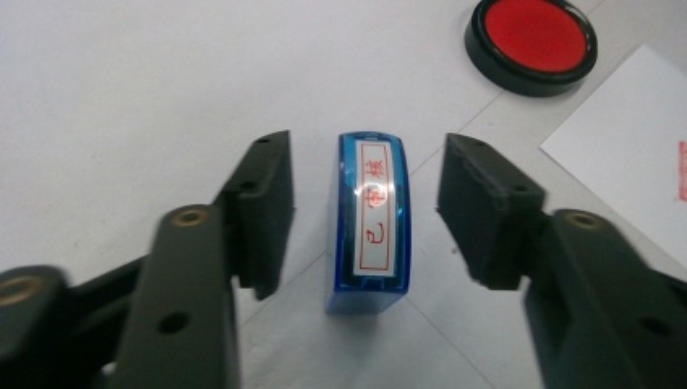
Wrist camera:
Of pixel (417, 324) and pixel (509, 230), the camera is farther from pixel (417, 324).
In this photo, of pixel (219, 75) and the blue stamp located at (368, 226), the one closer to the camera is the blue stamp located at (368, 226).
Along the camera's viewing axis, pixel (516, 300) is 14.0 centimetres out.
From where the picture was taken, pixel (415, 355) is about 12.9 centimetres away.
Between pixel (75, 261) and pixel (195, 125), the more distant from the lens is pixel (195, 125).
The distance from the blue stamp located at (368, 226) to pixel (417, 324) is 6.3 centimetres.
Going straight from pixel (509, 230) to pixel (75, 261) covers 15.0 centimetres.
